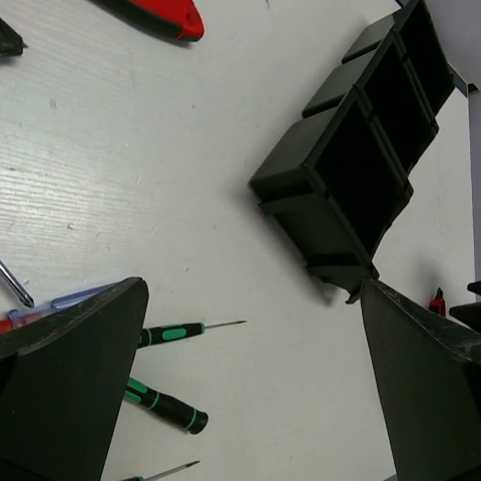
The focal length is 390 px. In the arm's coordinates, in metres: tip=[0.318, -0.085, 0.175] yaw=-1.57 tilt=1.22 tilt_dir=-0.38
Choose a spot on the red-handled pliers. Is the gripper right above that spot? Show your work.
Red-handled pliers: pixel (167, 19)
Where the gripper would land: (86, 297)
Error right in the picture ≈ 0.031 m
Error up in the picture ≈ 0.211 m
Picture right, in the arm's axes = (cos(yaw), sin(yaw)) = (cos(-1.57), sin(-1.57)) = (0.001, -1.000)
Picture up, in the arm's axes = (-sin(yaw), cos(yaw)) = (1.000, 0.001)
Move = error right × picture right + error up × picture up = 0.031 × (0.001, -1.000) + 0.211 × (1.000, 0.001) = (0.211, -0.031) m
New position = tip + move = (0.318, -0.085) + (0.211, -0.031) = (0.529, -0.116) m
Distance to move = √(0.211² + (-0.031)²) = 0.213 m
Lined up (within 0.02 m)? 0.213 ≥ 0.02, so no
